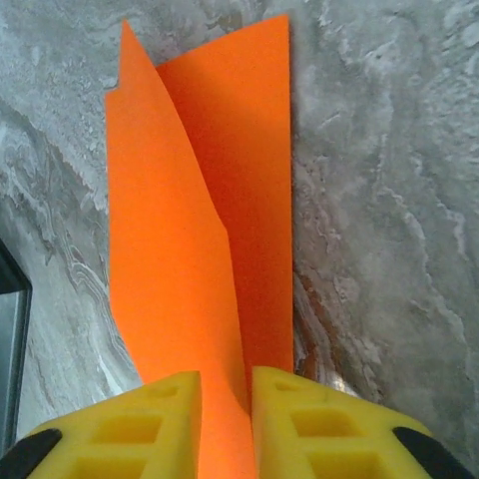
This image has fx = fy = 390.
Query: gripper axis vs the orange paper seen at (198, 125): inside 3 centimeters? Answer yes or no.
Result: no
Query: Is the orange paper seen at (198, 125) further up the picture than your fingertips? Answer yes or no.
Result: yes
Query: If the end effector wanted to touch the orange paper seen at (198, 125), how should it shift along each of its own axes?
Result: 0.9 centimeters left, 5.2 centimeters up, 5.8 centimeters forward
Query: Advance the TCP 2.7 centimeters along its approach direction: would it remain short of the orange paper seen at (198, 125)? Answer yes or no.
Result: yes
